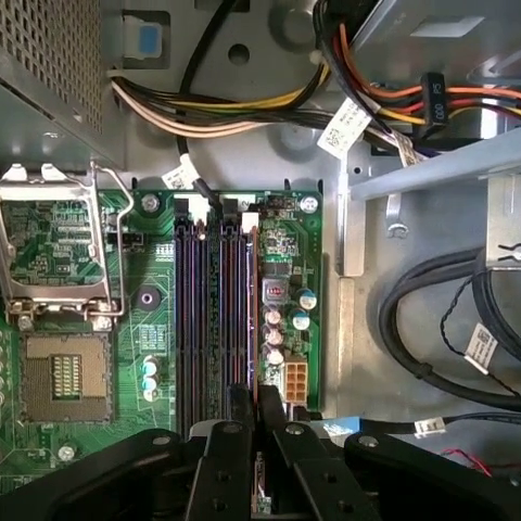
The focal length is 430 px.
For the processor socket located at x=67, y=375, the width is 41 millimeters.
